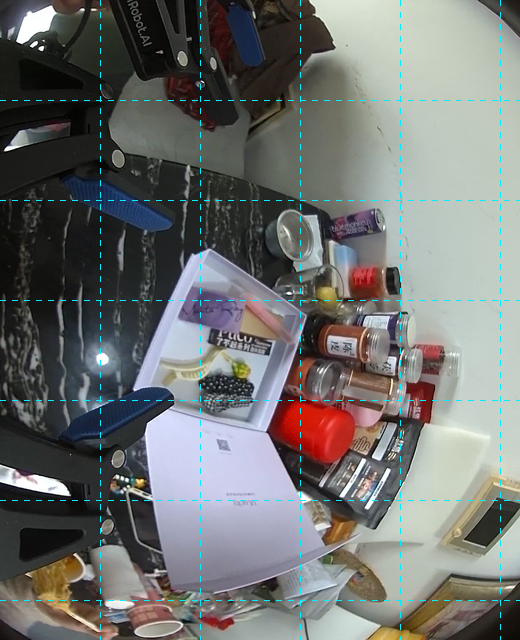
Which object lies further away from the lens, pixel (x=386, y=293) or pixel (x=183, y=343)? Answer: pixel (x=386, y=293)
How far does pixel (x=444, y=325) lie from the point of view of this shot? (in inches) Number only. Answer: 17.0
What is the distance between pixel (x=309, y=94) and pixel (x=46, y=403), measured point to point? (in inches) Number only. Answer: 42.0
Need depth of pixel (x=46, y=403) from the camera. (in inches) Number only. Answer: 9.7
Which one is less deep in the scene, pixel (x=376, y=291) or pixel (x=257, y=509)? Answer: pixel (x=257, y=509)
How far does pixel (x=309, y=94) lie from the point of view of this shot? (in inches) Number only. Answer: 24.4
